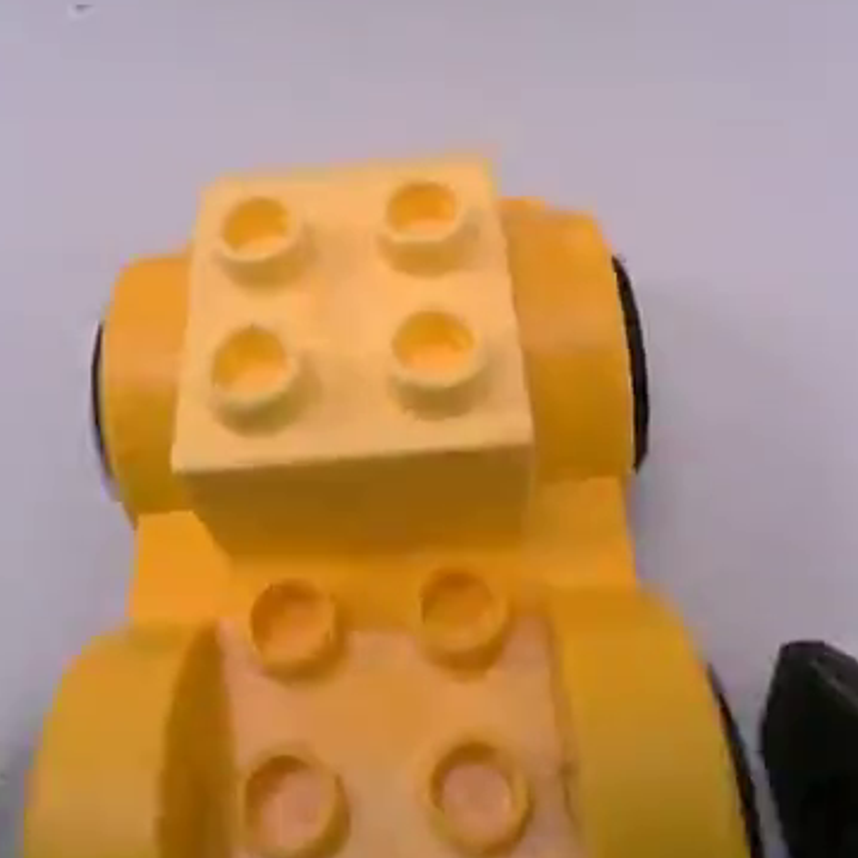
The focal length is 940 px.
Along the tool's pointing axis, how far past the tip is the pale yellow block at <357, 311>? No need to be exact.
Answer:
About 1 centimeter, forward only.
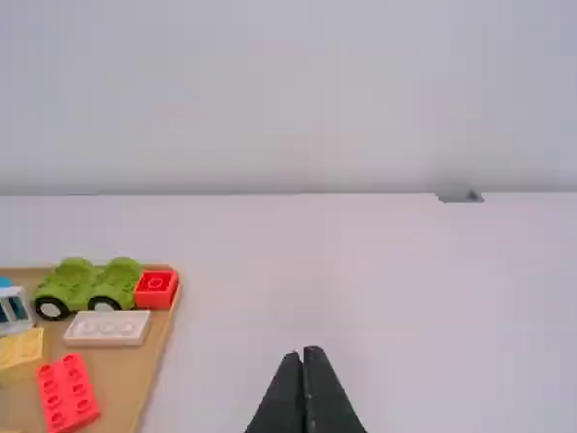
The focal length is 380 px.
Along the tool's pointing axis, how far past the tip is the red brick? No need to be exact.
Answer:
About 13 centimeters, forward only.
